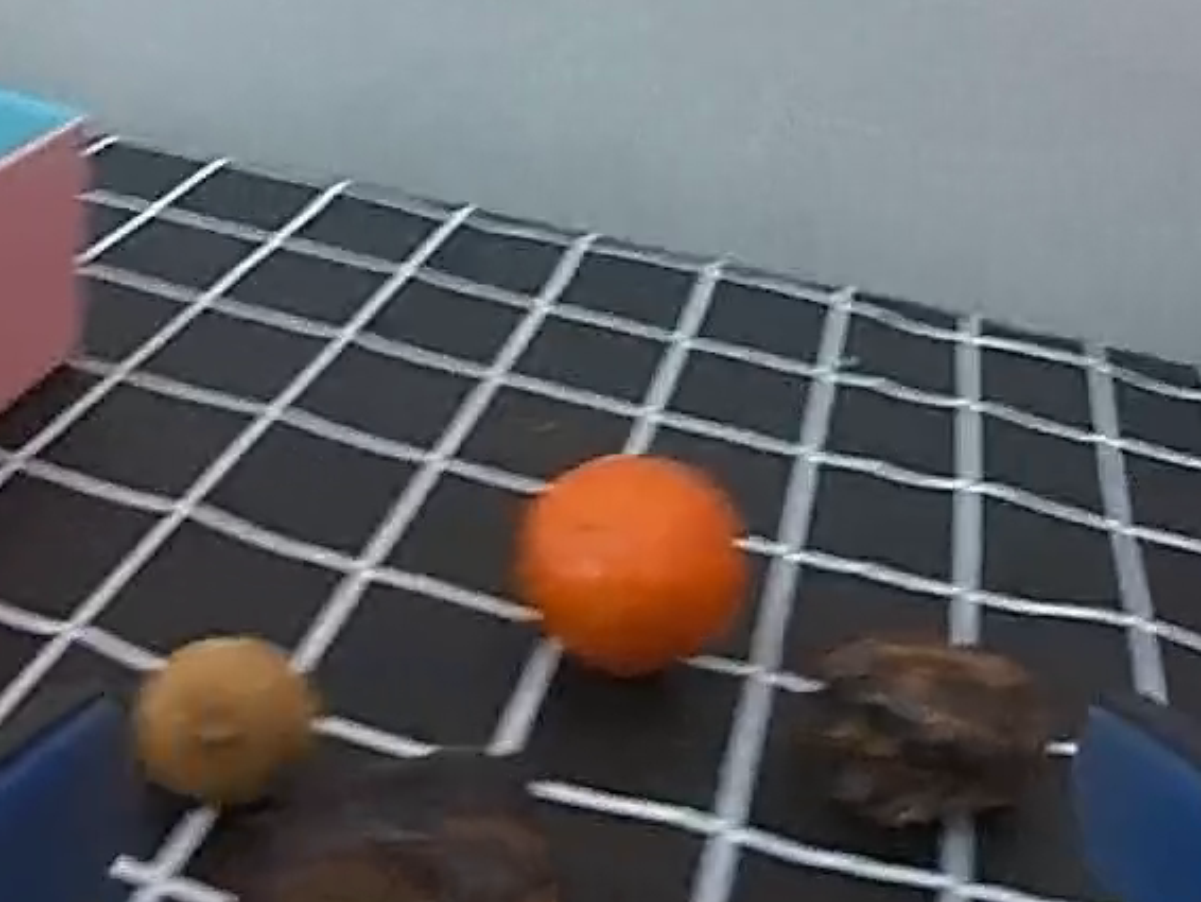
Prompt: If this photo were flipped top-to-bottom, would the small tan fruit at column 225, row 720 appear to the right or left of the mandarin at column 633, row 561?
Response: Left

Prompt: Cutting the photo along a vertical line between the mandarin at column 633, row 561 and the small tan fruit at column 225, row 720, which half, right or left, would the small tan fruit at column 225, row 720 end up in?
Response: Left

